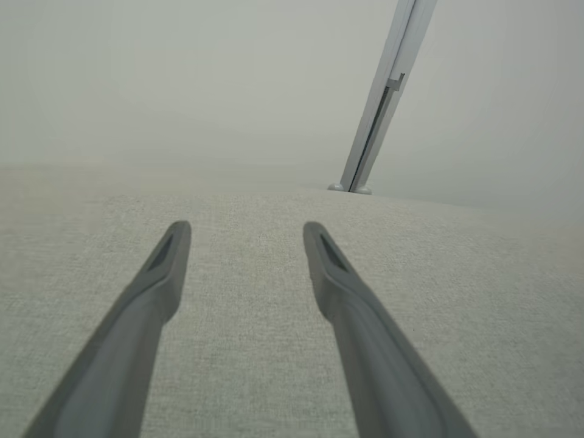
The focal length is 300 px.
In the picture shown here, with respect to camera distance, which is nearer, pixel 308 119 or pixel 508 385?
pixel 508 385

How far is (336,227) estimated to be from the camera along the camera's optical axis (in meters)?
0.332

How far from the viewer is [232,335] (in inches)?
7.73

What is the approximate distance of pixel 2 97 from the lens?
0.544m

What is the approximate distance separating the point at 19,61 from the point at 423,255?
783 mm

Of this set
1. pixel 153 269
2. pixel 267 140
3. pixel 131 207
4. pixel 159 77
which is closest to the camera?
pixel 153 269

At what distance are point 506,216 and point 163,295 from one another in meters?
0.495

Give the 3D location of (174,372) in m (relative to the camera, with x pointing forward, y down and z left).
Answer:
(0.169, 0.090, 0.068)

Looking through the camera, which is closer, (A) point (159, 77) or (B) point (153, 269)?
(B) point (153, 269)

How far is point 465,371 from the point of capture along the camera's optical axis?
214mm

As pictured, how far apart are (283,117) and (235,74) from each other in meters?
0.134

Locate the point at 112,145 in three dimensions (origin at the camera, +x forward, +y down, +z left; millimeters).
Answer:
(636, -169, 411)

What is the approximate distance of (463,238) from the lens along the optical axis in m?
0.363

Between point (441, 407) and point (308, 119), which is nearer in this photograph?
point (441, 407)

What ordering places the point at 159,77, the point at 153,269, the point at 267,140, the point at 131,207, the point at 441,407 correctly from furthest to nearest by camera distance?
the point at 267,140 → the point at 159,77 → the point at 131,207 → the point at 153,269 → the point at 441,407

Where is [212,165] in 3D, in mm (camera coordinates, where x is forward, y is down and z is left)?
(687, -128, 187)

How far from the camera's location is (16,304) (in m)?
0.180

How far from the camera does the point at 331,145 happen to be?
0.694m

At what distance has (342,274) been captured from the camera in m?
0.081

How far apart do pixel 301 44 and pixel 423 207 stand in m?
0.388

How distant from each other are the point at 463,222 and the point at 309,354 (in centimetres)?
29.6

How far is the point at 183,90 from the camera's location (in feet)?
1.925

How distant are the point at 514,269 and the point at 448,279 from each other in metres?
0.092
